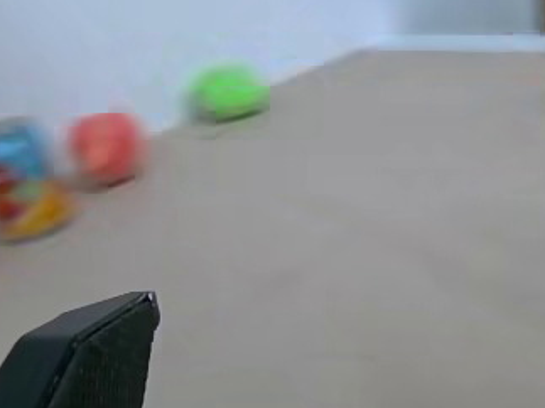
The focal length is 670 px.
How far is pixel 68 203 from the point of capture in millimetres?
572

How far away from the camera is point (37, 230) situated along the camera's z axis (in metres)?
0.55

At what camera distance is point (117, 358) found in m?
0.09

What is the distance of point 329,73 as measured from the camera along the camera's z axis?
0.86 m

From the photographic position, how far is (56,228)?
1.896 feet

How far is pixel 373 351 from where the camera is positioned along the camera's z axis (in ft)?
1.04

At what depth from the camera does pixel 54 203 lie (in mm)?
552

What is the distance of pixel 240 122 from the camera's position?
0.76 m
